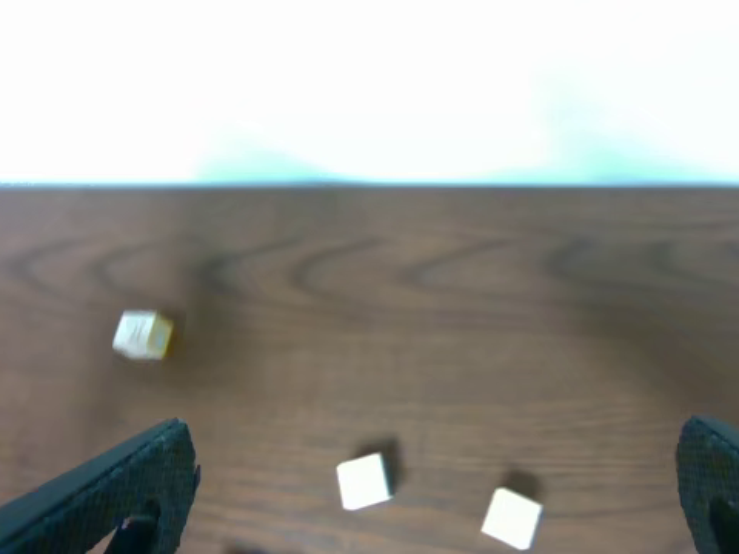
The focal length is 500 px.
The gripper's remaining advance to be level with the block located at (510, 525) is 16 cm.
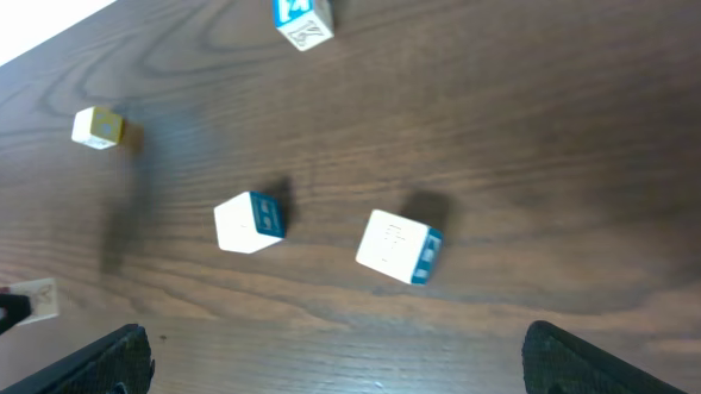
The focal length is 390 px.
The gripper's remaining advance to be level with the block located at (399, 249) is 9 cm.
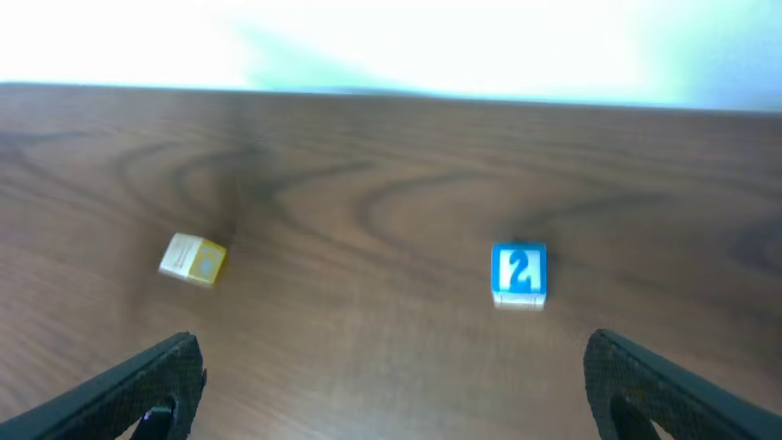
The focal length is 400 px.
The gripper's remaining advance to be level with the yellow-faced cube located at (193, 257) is 19 cm.
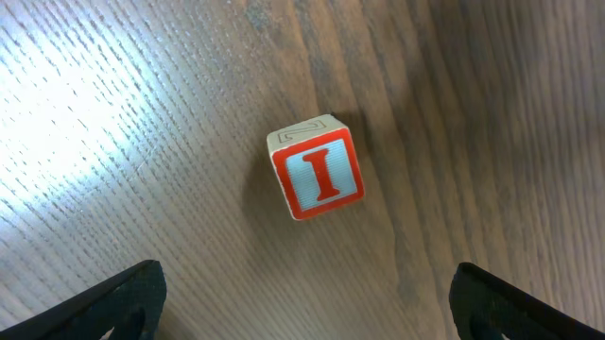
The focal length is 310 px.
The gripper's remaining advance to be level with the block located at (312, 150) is 3 cm.
